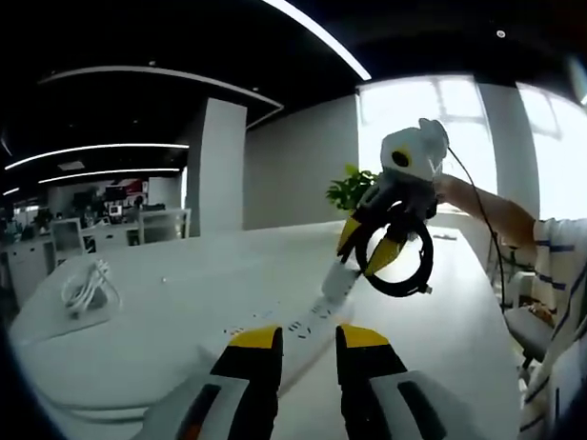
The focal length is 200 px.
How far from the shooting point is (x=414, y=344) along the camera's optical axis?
16.9cm

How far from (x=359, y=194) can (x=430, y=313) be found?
30.38 inches

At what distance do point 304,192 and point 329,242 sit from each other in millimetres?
2202

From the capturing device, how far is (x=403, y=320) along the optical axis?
22.3cm

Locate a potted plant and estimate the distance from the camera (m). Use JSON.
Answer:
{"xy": [351, 190], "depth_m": 0.980}

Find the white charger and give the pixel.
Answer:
[337,278]

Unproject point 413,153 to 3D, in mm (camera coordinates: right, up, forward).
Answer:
(133, 77, 189)

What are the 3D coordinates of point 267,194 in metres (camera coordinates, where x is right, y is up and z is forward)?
(-0.451, 0.435, 3.437)

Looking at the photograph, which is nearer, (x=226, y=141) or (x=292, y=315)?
(x=292, y=315)

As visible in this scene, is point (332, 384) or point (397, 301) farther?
point (397, 301)

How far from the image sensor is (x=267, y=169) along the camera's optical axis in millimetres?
3411

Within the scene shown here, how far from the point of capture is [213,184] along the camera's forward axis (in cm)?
263.0

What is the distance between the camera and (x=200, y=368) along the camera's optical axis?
139 millimetres

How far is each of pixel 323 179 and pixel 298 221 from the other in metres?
0.744

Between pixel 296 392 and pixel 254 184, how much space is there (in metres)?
3.654

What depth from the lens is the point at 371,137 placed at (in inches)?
87.99

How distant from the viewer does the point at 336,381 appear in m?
0.135

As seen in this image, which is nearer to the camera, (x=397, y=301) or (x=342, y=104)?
(x=397, y=301)

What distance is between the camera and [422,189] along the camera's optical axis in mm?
210
